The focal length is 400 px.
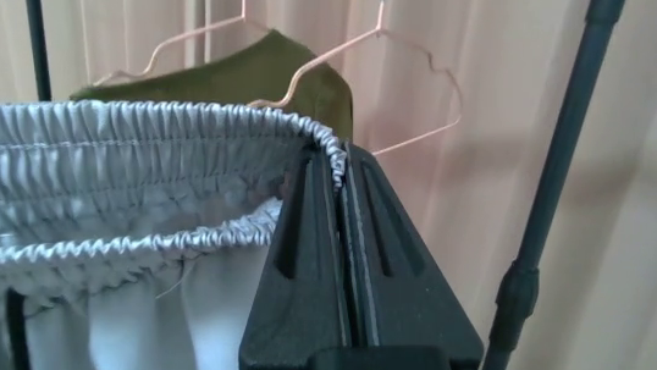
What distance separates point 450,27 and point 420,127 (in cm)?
14.4

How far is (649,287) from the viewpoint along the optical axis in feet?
1.927

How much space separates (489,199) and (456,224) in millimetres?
64

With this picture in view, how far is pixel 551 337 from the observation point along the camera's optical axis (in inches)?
25.86

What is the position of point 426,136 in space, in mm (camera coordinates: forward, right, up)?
(595, 145, 73)

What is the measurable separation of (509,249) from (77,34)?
0.825 m

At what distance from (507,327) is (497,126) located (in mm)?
280

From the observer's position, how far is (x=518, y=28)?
0.514 m

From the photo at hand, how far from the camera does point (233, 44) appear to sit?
62.4cm

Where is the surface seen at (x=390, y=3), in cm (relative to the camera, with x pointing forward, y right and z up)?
(54.4, 8.5, 25.2)

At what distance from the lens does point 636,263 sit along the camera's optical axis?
580 mm

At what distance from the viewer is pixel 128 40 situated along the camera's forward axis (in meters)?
0.662

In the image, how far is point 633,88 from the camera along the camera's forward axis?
506 millimetres

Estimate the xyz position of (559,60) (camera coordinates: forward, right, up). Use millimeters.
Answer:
(516, 296, 160)

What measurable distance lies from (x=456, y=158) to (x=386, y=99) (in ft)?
0.444

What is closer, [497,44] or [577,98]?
[577,98]

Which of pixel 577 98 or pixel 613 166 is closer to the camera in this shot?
pixel 577 98

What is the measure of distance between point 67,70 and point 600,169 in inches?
35.47

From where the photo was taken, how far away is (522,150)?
1.866 ft

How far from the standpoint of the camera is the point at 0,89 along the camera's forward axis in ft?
2.537
